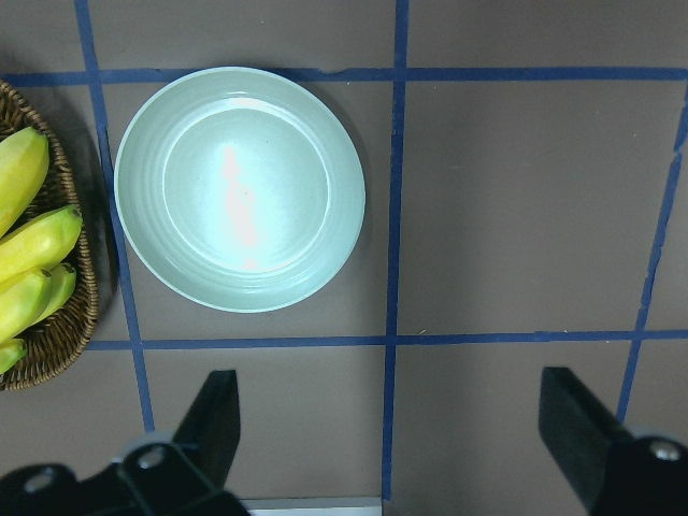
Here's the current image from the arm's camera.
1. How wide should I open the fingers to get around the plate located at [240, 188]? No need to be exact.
20 cm.
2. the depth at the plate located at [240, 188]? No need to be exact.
42 cm.
